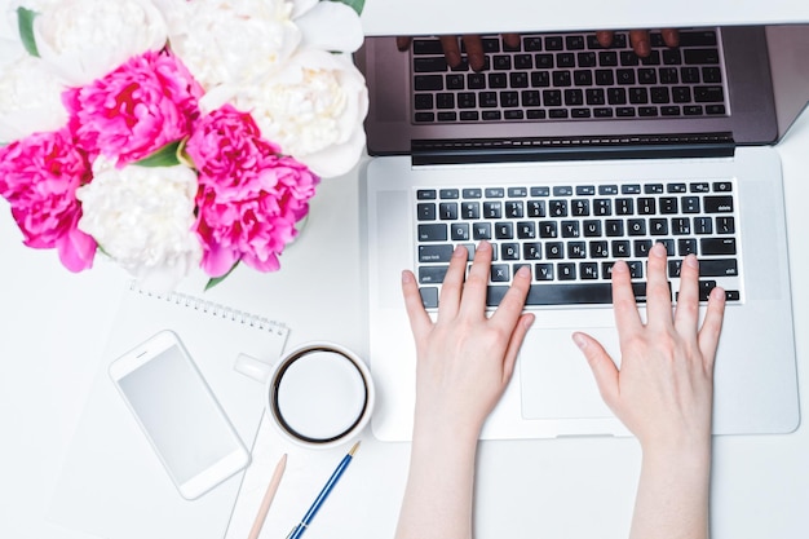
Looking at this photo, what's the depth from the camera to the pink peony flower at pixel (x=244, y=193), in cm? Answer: 69.7
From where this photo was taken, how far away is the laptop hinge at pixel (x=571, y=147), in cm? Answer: 93.0
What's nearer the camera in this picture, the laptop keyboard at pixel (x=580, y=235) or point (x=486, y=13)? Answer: point (x=486, y=13)
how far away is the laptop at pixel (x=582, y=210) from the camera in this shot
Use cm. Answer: 93.4
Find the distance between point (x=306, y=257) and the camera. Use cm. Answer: 96.9
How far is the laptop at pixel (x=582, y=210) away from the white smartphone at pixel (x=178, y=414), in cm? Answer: 38.7
